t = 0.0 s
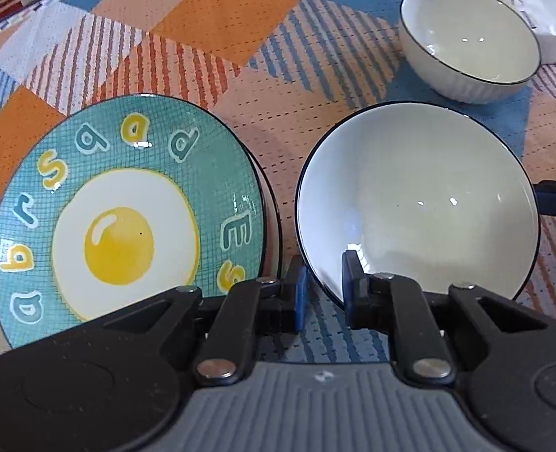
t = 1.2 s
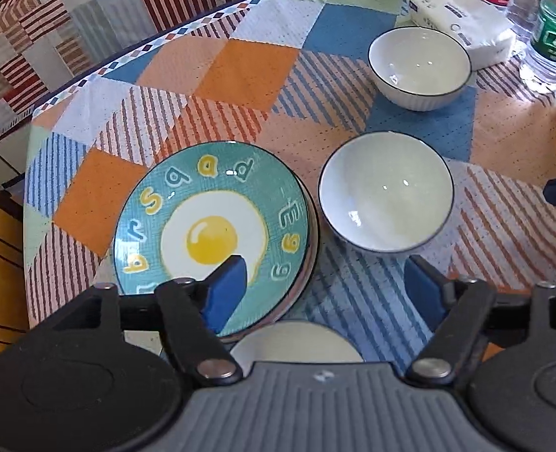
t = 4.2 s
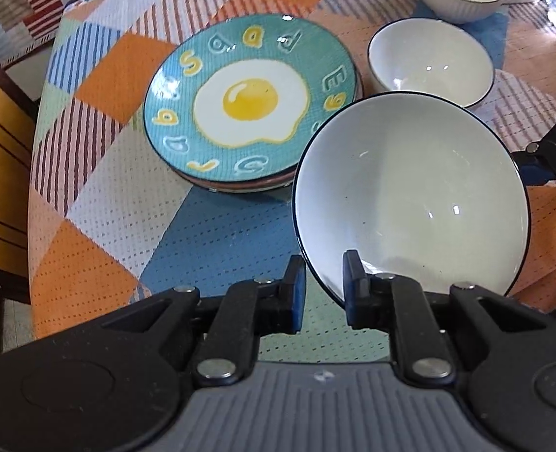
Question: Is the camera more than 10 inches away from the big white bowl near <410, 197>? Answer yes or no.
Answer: no

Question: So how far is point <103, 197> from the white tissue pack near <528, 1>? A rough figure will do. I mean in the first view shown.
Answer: approx 16 inches

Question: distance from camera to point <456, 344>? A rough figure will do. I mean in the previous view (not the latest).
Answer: Around 3 inches.

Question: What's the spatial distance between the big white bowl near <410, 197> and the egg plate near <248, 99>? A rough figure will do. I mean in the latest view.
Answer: It comes to 8 inches.

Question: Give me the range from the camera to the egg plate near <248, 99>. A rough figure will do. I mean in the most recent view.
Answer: 13 inches or so.

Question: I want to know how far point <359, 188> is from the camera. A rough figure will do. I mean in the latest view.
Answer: 7 inches.

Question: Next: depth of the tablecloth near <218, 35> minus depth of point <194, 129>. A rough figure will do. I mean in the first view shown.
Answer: 3 inches behind.

